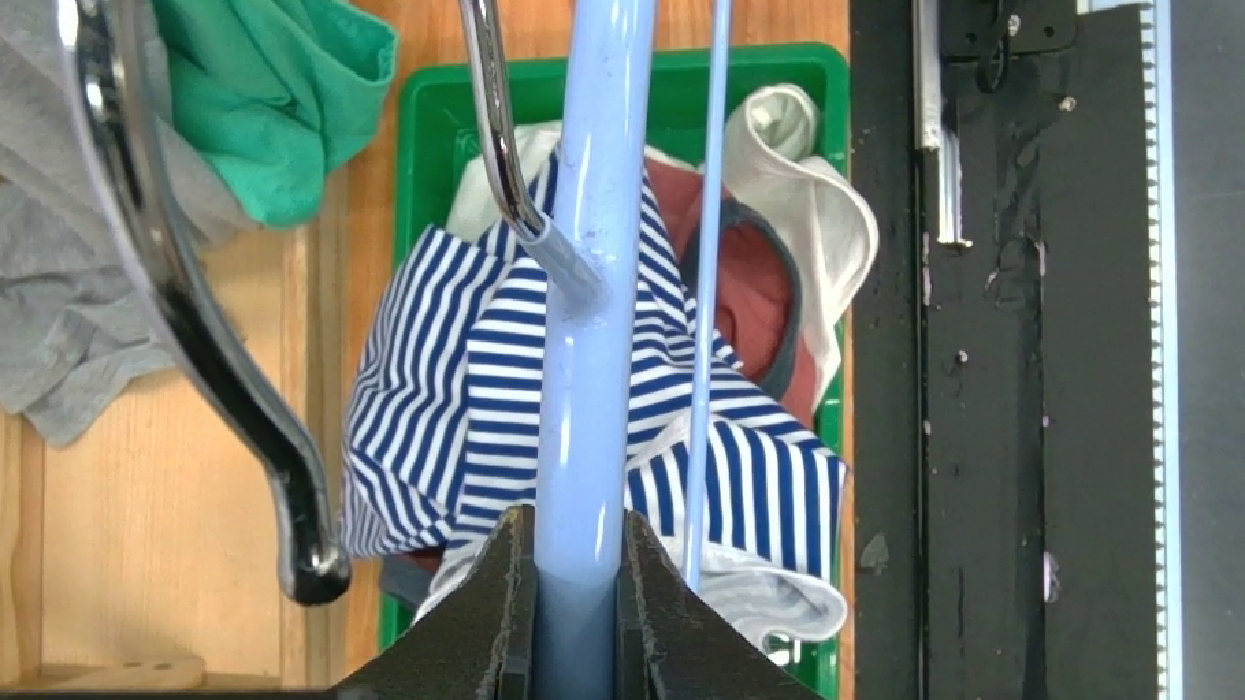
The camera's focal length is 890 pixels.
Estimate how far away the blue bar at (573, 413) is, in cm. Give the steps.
Physical span ≈ 1.1 cm
Endpoints: (542, 412), (625, 416)
Apparent span = √((625 - 542)² + (416 - 412)²) = 83 px
Distance from the camera = focal length · physical span / apparent span = 890 · 1.1 / 83 = 11.8 cm
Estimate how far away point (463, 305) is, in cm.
41.6
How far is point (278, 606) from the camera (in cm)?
56.8
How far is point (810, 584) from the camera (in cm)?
32.9
